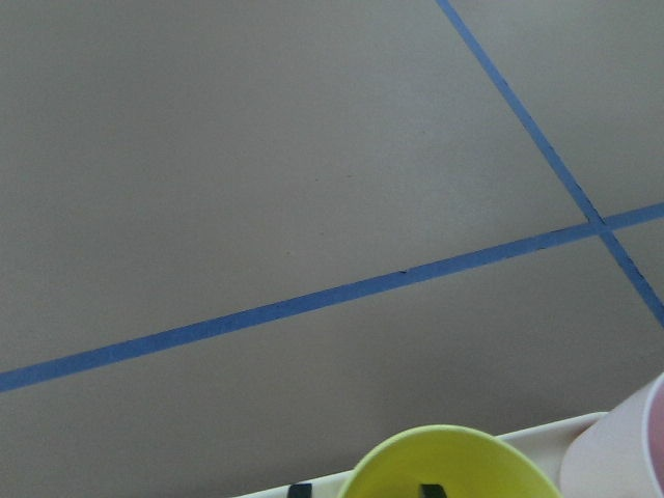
nearer to lens (the surface at (551, 326) / the surface at (510, 464)):
the surface at (510, 464)
distant one of the surface at (238, 32), the surface at (20, 452):
the surface at (238, 32)
depth of the surface at (359, 288):
276 mm
range to the surface at (299, 309):
267 mm
the surface at (91, 374) depth estimate:
242 mm
Euclidean distance the surface at (510, 464) to the surface at (238, 32):
360 mm
